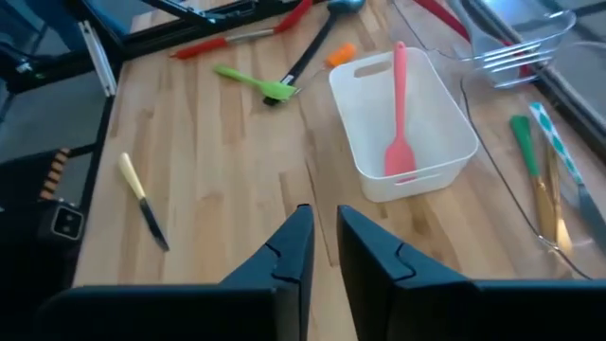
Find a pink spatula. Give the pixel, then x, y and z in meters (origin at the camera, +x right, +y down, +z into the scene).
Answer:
[398, 106], at (0.133, -0.085, 0.425)

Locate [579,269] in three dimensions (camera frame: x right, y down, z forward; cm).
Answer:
(29.5, 10.8, 32.5)

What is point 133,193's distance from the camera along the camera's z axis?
0.496m

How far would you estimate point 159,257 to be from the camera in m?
0.428

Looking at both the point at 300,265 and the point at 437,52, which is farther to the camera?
the point at 437,52

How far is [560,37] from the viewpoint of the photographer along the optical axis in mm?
371

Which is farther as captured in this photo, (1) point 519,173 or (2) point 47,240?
(2) point 47,240

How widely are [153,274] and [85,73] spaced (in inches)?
22.32

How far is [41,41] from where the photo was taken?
2.320 feet

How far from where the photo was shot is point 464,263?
0.351 metres

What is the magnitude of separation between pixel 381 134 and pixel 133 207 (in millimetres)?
398

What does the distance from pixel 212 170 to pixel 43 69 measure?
1.761 ft

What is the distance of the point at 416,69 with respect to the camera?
0.443 metres

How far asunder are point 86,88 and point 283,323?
0.834m

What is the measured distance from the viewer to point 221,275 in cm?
39.8

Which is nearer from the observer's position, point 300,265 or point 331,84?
point 300,265

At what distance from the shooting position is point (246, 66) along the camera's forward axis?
613mm

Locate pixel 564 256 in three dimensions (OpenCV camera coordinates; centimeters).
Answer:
(28.7, 9.6, 33.3)
